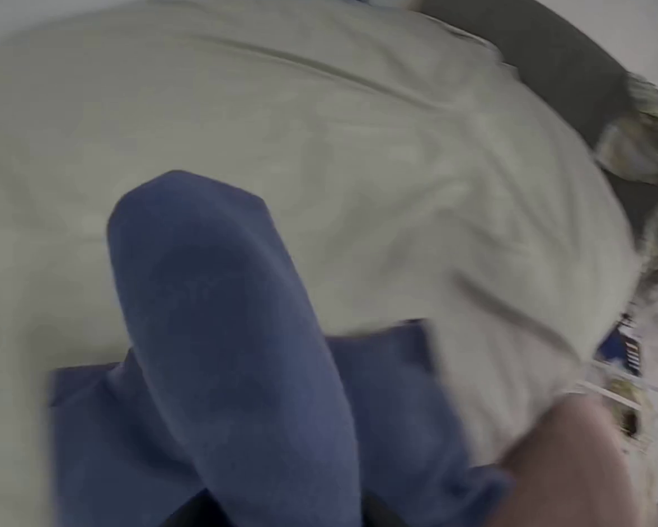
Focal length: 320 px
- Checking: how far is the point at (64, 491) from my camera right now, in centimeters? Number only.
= 9.9
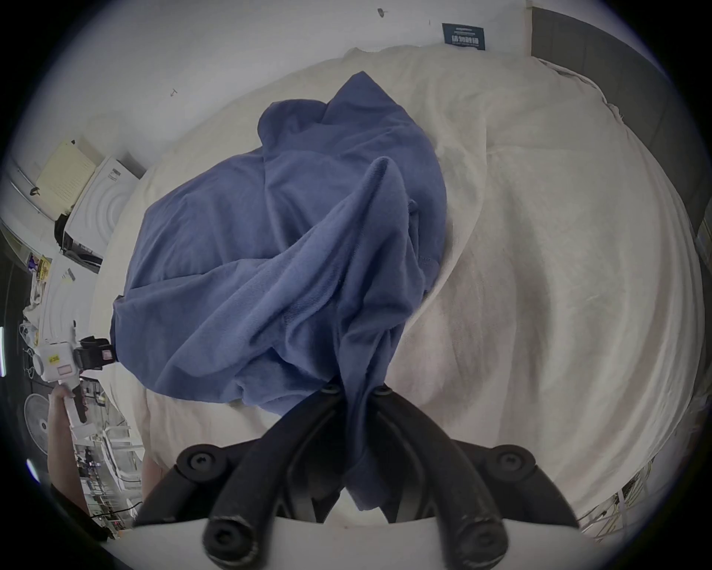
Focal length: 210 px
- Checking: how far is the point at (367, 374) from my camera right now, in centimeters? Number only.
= 10.0
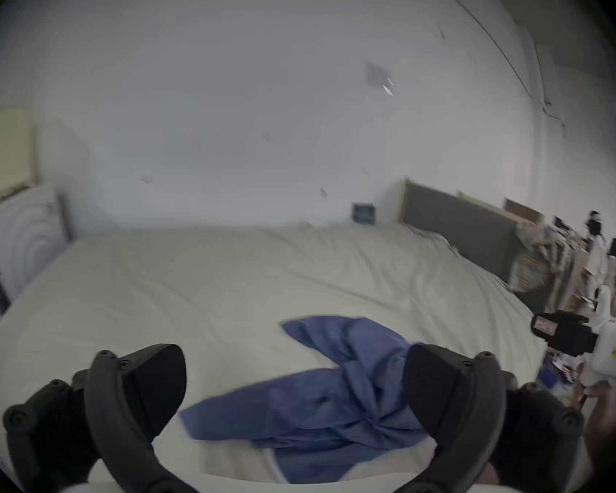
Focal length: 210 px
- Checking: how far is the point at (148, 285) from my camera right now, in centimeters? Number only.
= 48.6
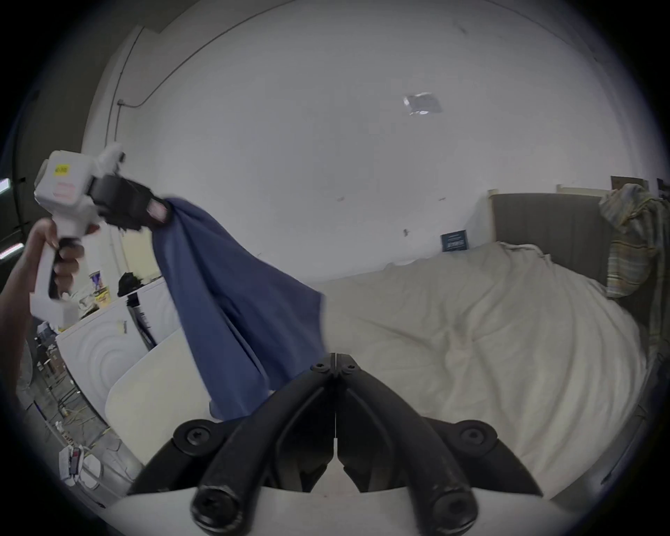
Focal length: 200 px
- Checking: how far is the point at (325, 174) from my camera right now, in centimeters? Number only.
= 112.6
